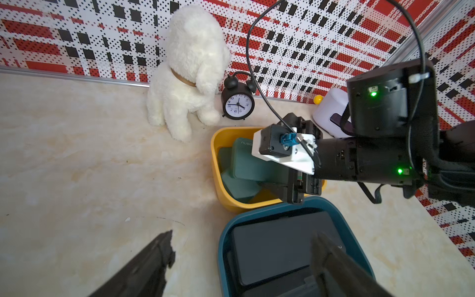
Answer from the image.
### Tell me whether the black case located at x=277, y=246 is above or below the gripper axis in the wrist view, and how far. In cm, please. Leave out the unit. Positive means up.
-15.1

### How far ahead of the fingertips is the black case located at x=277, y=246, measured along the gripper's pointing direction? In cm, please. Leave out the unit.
9.8

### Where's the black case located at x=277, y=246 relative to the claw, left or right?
right

